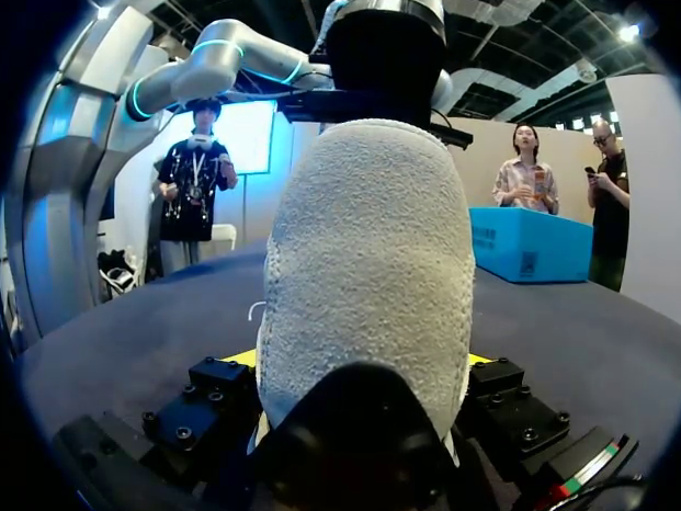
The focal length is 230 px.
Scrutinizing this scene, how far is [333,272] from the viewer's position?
2.15 inches

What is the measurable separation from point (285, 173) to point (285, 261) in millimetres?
1906

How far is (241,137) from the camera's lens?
1597mm

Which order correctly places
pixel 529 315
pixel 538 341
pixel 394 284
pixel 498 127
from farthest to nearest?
pixel 498 127, pixel 529 315, pixel 538 341, pixel 394 284

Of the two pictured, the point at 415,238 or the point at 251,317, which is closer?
the point at 415,238

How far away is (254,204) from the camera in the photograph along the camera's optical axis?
68.36 inches

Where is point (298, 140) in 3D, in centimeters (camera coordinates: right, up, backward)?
(-37.8, 100.4, -182.9)

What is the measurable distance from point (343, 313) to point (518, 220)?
426mm

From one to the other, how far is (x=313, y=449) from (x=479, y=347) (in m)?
0.18

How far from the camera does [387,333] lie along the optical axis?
1.97 inches

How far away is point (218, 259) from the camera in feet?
1.60

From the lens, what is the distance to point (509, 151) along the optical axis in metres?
1.49

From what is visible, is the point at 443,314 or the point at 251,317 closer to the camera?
the point at 443,314

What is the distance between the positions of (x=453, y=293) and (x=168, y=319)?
25.7 centimetres

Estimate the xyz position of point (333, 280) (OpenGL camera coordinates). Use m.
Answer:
(-0.002, -0.006, -0.054)

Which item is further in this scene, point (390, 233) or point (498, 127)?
point (498, 127)

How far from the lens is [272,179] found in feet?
5.73

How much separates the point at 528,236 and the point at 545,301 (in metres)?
0.14

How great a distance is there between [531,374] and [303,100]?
0.26 m

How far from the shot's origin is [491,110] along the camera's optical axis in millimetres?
3808

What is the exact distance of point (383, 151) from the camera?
5.8 centimetres

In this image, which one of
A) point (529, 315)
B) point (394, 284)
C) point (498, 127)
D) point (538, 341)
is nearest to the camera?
point (394, 284)

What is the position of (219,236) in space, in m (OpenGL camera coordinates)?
(-0.964, 0.159, -1.661)
